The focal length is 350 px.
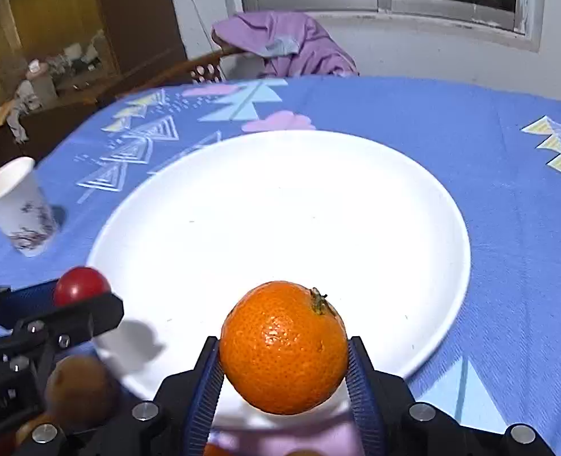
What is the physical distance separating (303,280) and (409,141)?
0.213 m

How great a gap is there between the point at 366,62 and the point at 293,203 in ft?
3.654

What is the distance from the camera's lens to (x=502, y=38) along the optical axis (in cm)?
93.4

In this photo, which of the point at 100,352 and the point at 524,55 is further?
the point at 524,55

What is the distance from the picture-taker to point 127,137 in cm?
45.1

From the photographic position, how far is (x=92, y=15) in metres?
0.884

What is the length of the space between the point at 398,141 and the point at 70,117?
42.14 inches

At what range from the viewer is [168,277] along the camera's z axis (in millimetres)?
242

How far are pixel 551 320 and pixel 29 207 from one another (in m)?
0.438

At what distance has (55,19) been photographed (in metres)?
0.963

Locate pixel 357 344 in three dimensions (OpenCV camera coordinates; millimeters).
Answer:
(25, 38, 109)

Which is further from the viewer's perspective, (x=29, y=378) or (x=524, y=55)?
(x=524, y=55)

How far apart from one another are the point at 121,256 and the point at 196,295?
6.9cm

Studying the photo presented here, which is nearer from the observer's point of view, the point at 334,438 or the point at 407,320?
the point at 334,438

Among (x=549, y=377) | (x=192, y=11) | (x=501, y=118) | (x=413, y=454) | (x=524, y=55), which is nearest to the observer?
(x=413, y=454)

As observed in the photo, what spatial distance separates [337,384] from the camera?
0.105 meters

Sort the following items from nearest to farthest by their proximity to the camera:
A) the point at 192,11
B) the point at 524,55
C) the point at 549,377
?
the point at 549,377 < the point at 524,55 < the point at 192,11

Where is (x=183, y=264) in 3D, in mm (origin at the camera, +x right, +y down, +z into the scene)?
(-72, 26, 251)

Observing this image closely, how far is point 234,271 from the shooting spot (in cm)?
24.0

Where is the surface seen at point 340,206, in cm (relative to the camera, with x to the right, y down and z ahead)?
(4.7, -1.7, 27.1)

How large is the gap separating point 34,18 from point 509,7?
6.099 ft

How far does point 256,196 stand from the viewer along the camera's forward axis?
0.970 feet

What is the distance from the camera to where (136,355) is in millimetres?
180
